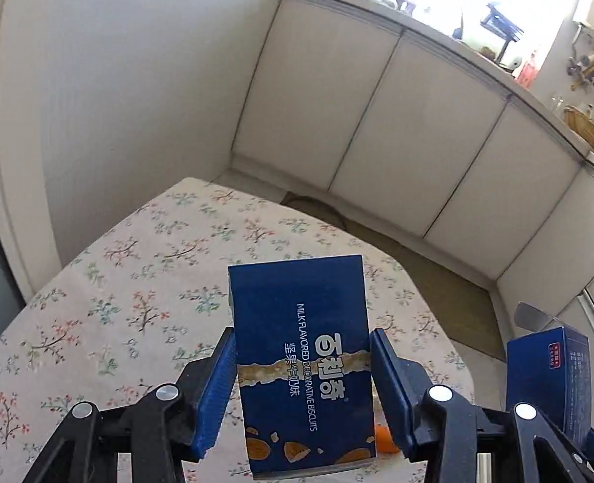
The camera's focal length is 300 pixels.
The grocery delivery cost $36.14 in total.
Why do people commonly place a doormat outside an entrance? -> People commonly use a doormat so that dirt can be wiped from shoes before entering.
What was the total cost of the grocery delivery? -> The grocery delivery cost $36.14 in total.
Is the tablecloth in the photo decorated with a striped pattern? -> No, the tablecloth is decorated with a floral pattern.
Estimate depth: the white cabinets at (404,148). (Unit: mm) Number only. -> 936
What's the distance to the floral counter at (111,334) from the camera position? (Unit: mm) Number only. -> 276
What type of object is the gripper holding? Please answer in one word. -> Box
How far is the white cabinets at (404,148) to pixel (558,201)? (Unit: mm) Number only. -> 657
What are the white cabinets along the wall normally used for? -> Cabinets are normally used for storing household items.
